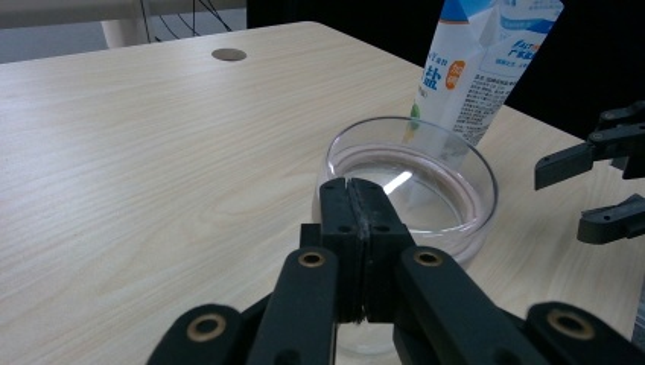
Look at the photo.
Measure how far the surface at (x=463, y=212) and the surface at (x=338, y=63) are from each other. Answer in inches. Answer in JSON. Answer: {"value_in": 16.5}
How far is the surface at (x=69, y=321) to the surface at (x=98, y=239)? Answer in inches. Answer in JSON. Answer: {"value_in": 2.2}
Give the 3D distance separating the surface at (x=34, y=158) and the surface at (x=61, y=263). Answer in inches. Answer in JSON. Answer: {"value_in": 4.7}
